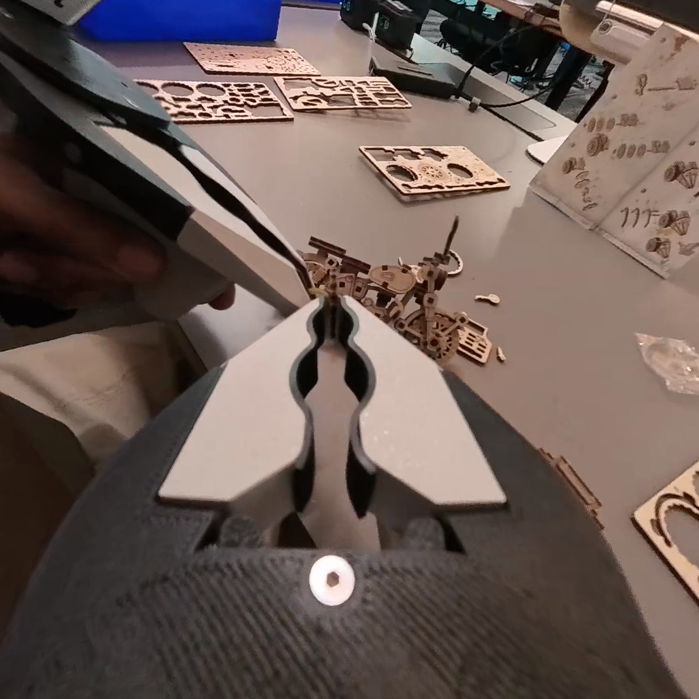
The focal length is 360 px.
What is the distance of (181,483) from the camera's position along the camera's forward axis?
0.07 meters

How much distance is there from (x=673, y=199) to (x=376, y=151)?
30.3 cm

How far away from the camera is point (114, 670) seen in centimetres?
4.3

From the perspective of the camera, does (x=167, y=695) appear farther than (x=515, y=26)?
No

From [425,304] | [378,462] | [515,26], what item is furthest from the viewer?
[515,26]

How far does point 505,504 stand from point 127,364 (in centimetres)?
29.7

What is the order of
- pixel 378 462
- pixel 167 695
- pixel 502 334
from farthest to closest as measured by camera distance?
pixel 502 334 > pixel 378 462 > pixel 167 695

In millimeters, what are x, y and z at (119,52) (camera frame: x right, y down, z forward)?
(-274, -354, 398)

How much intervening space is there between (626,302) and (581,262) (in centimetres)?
5.4

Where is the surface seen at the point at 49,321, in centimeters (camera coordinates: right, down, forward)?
(-15.4, -1.5, 17.7)

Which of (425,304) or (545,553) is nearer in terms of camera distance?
(545,553)

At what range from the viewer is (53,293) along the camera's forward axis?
158 millimetres

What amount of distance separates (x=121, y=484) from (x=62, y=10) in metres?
0.19

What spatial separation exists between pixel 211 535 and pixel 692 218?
49.4 cm

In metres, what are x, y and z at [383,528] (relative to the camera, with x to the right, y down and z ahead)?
(0.015, 0.081, 0.171)

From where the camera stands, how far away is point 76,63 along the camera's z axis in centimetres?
12.4

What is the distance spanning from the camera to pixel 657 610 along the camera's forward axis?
18.7 centimetres

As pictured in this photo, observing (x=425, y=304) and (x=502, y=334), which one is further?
(x=502, y=334)

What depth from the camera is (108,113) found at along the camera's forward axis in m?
0.12

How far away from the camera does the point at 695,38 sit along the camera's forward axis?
34.3 cm

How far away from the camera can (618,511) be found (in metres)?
0.21

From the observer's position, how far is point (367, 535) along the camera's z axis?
0.567 feet

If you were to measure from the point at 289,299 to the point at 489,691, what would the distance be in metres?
0.13
